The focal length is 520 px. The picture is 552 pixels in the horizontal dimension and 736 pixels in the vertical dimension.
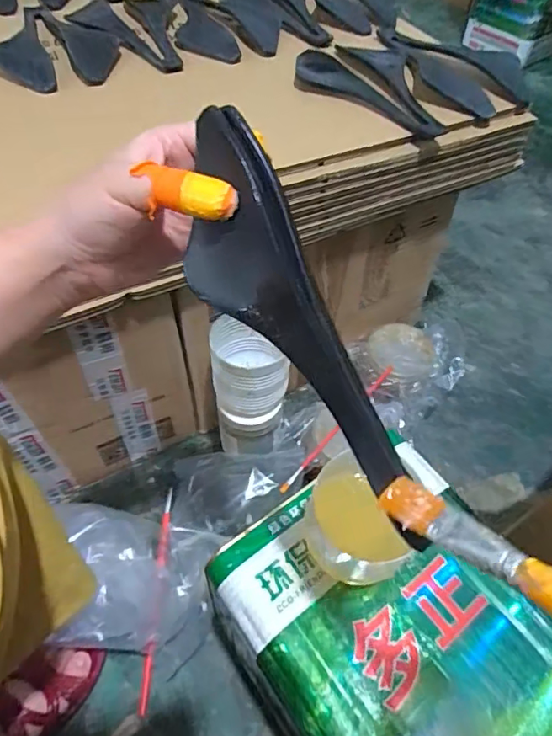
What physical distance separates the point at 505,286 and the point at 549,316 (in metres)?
0.105

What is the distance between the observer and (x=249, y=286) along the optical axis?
26.8 cm

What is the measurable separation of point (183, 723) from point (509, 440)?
1.871 feet

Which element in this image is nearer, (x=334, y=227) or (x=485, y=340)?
(x=334, y=227)

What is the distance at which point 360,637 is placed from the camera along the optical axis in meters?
0.428

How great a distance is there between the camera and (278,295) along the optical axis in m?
0.261

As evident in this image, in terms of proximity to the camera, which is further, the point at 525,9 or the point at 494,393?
the point at 525,9

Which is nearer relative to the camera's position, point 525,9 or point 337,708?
point 337,708

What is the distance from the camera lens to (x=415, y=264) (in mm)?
757

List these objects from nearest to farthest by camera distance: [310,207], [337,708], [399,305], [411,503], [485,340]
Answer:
[411,503]
[337,708]
[310,207]
[399,305]
[485,340]

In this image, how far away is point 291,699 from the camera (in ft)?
1.385

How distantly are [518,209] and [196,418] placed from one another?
92.2cm

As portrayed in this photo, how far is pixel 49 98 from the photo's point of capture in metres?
0.586

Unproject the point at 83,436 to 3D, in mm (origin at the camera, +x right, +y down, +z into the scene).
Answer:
(-238, 80, 669)

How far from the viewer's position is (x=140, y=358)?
0.605 metres

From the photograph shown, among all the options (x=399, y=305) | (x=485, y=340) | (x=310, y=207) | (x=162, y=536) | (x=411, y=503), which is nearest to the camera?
(x=411, y=503)

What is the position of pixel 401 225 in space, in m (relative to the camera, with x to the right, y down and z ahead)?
(0.167, -0.191, 0.661)

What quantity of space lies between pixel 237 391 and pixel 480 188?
3.125ft

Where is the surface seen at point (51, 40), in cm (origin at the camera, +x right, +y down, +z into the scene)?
(-28.8, -42.8, 65.3)

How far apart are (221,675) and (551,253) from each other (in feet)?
3.290

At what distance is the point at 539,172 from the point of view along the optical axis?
125.5 centimetres

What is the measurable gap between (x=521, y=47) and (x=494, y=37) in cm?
8.9

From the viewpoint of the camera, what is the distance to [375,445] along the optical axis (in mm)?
261
